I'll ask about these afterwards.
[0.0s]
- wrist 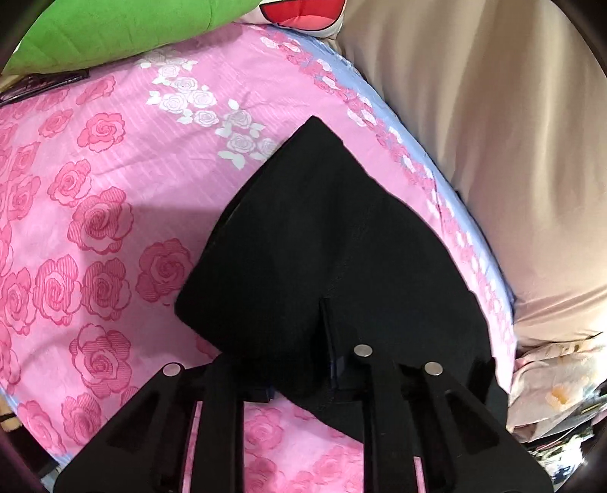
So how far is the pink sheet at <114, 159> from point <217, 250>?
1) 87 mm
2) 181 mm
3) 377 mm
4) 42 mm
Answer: 1
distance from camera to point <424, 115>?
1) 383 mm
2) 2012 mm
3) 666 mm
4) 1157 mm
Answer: 1
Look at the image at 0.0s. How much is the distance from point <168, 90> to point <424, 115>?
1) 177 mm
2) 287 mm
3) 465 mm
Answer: 3
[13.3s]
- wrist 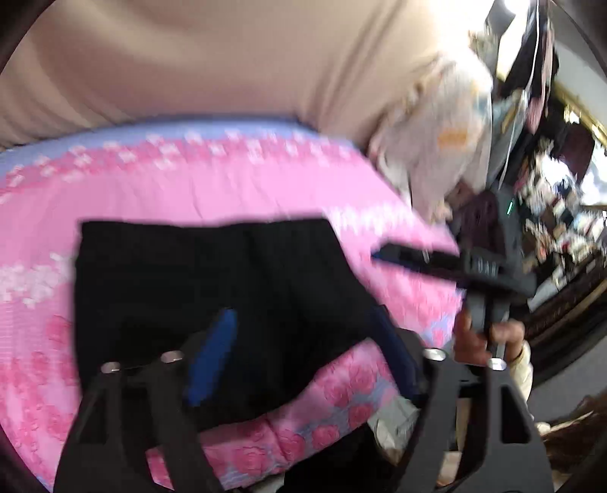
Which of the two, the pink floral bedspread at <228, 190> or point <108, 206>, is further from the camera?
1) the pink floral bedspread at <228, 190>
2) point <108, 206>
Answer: 1
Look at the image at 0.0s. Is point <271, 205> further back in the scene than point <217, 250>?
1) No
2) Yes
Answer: 2
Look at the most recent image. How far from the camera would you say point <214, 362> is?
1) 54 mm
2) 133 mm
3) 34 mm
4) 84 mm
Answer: 4
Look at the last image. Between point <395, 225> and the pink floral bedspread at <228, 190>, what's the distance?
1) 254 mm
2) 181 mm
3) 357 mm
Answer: 3
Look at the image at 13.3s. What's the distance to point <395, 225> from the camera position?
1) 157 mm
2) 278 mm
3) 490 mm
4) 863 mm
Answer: 3
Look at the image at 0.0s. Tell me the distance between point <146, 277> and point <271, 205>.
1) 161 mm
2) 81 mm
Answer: 2
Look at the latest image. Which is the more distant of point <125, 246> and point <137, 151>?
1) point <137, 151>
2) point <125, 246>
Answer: 1
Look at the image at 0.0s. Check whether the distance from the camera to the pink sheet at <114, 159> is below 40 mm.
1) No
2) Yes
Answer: 1
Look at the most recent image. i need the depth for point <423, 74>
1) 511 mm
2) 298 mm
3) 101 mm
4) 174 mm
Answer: 1
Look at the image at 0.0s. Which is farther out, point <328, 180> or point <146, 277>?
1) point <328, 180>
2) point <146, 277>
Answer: 1
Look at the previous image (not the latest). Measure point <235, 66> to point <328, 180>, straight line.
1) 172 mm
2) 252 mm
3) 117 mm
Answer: 1
